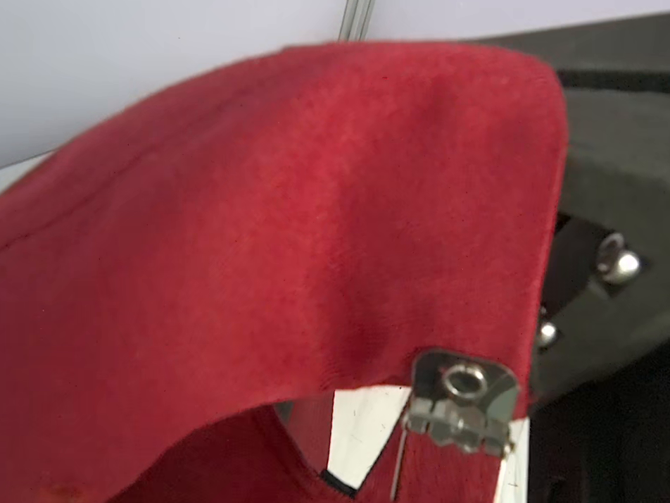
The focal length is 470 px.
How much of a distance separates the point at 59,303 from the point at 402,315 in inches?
1.89

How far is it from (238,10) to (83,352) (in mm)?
686

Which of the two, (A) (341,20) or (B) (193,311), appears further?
(A) (341,20)

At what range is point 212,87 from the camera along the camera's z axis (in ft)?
0.24

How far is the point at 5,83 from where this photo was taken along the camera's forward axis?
1.796 ft

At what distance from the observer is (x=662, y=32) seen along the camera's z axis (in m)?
0.08

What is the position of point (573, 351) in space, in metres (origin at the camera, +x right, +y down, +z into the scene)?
(0.043, 0.017, 0.081)

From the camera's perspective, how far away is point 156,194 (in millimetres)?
66

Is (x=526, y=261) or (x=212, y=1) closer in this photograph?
(x=526, y=261)

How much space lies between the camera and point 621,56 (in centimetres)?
7.4

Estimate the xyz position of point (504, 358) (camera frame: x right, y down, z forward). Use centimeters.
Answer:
(2.4, 1.4, 6.3)

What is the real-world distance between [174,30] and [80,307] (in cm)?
64.2

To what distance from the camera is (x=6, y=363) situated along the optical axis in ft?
0.23

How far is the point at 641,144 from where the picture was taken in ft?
0.20

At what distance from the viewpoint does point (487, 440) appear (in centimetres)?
6.8

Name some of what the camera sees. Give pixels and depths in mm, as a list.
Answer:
- red cap (188, 304): 65 mm
- metal buckle (462, 401): 66 mm

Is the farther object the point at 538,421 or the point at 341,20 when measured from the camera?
the point at 341,20

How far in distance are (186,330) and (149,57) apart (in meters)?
0.65
